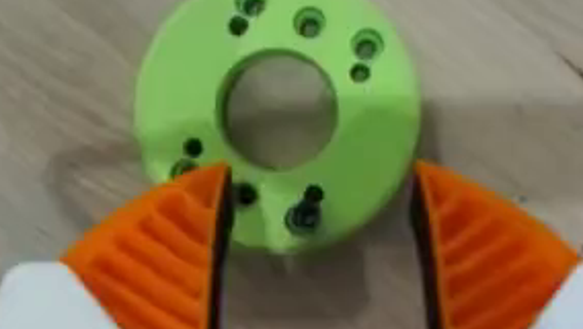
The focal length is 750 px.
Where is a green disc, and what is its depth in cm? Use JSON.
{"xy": [271, 11], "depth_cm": 23.1}
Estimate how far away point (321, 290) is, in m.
0.252
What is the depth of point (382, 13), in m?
0.251
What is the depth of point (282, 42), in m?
0.231
